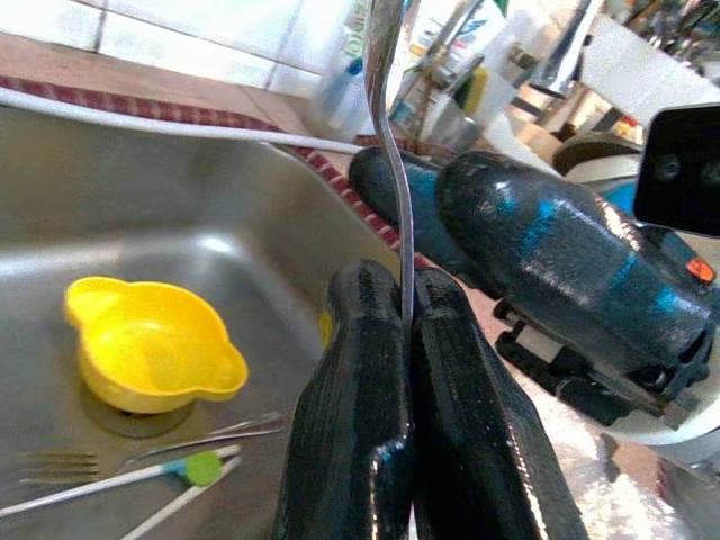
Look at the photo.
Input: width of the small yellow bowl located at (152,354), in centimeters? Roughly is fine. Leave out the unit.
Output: 11
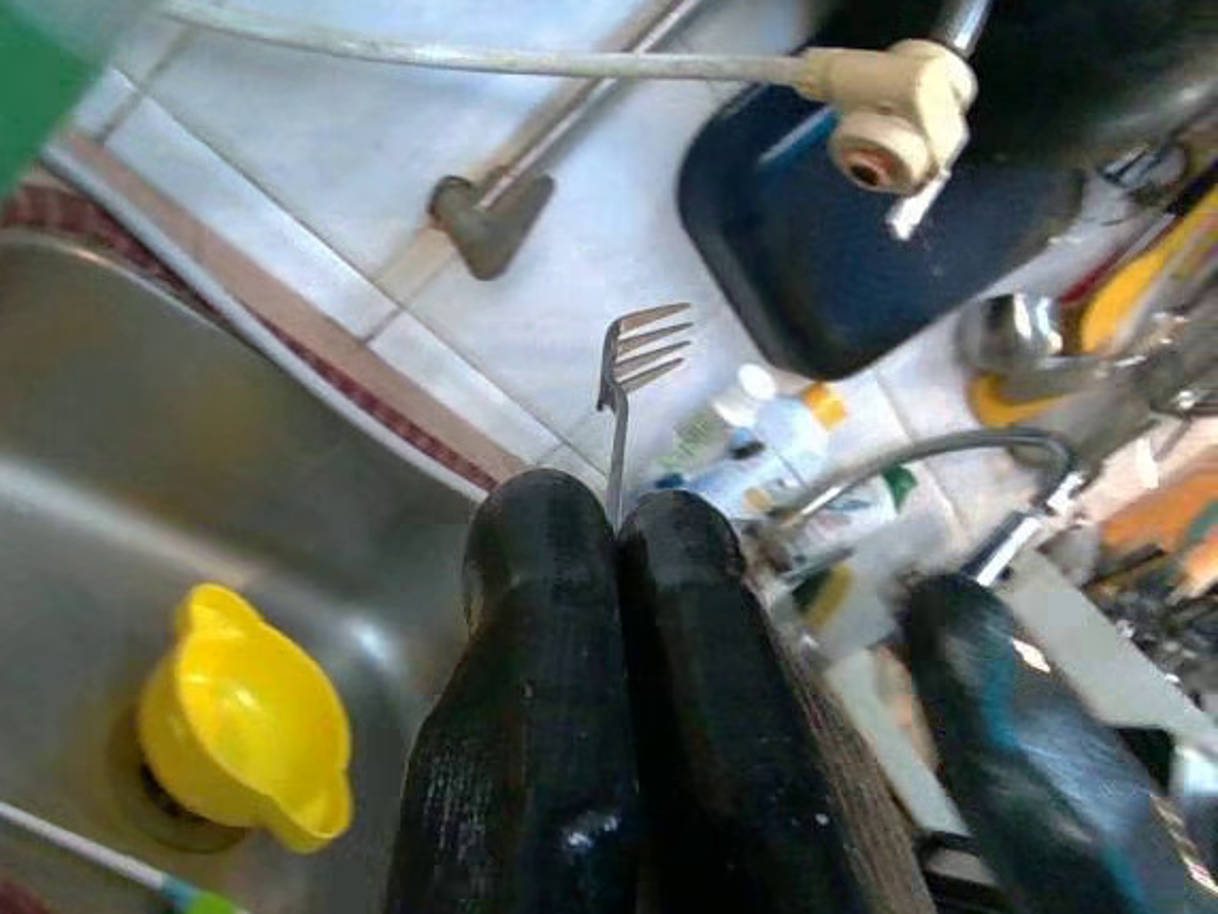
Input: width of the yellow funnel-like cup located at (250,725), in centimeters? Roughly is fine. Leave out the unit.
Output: 11
